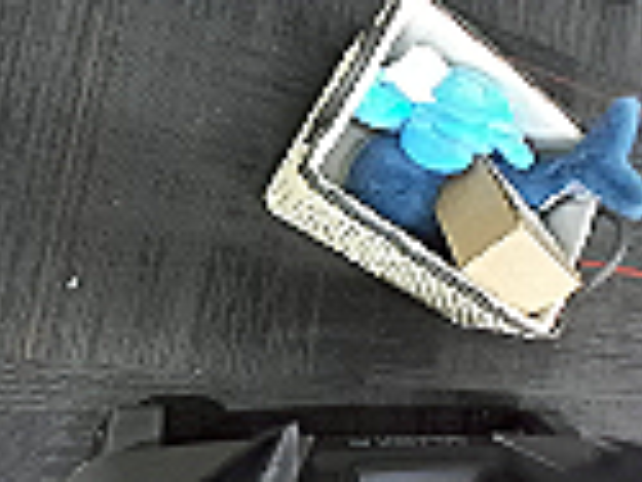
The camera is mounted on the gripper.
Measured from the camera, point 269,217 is 64.0 cm away.
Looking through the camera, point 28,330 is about 54.2 cm away.
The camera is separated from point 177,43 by 61.7 cm.
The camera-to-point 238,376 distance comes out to 61.3 cm.
